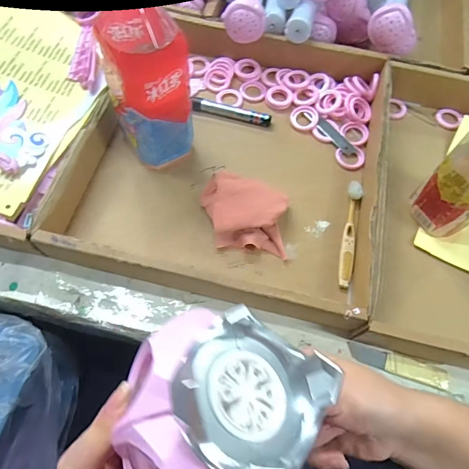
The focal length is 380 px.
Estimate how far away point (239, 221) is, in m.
0.435
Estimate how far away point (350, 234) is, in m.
0.448
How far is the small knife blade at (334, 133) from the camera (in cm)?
51.3
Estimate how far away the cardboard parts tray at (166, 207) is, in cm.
46.9
